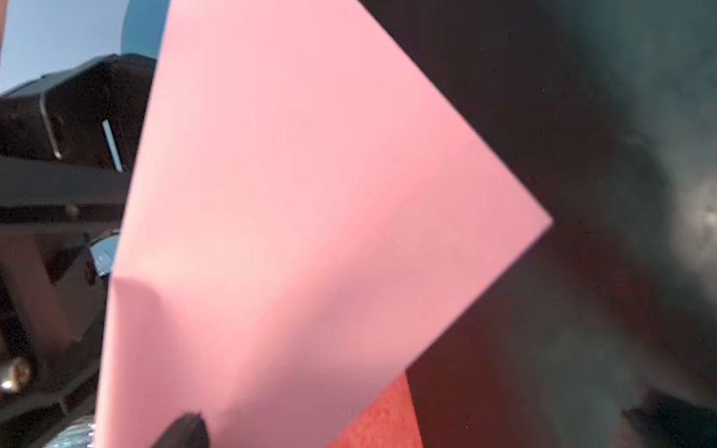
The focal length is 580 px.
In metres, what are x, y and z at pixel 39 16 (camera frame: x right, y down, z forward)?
(-0.329, -0.205, 0.605)

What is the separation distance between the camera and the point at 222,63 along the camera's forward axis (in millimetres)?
125

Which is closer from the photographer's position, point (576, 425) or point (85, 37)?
point (576, 425)

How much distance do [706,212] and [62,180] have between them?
4.96 inches

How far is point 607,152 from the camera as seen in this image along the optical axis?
93 millimetres

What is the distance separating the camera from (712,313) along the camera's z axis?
0.08 metres

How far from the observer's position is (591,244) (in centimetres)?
10.1

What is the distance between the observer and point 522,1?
106 millimetres

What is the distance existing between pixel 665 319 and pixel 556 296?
2.4 cm

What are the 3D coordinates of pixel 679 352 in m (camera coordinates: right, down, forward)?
(0.048, 0.017, 0.088)

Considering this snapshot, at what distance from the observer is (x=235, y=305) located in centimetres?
11.3

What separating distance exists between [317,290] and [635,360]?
53mm

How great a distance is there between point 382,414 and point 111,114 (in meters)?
0.15

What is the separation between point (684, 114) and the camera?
0.259 ft

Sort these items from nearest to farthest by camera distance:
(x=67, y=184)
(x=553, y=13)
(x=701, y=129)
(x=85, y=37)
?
(x=701, y=129) → (x=553, y=13) → (x=67, y=184) → (x=85, y=37)

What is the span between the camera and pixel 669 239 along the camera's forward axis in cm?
8.6

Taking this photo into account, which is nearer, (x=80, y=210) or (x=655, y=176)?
(x=655, y=176)

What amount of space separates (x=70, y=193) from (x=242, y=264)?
4.5cm

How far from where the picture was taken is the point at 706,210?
7.9cm

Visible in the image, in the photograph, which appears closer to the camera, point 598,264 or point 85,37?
point 598,264

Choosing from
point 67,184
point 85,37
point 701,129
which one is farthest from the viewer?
point 85,37

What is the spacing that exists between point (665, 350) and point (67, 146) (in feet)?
0.58

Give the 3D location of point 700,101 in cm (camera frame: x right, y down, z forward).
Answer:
(4.8, -1.6, 7.6)
